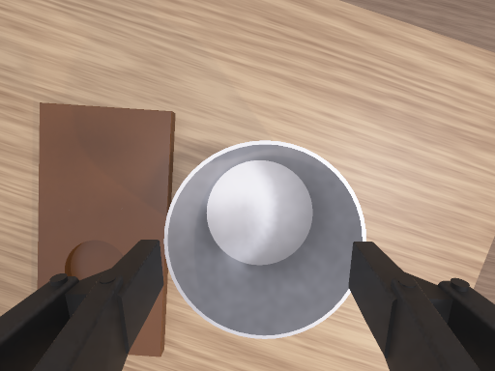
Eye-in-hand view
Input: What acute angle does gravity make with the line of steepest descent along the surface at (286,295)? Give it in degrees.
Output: 5
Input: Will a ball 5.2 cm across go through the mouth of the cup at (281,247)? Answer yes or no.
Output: yes
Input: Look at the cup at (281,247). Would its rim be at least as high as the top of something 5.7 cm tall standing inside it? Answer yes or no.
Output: yes
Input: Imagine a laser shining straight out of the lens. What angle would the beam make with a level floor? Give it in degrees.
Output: 86
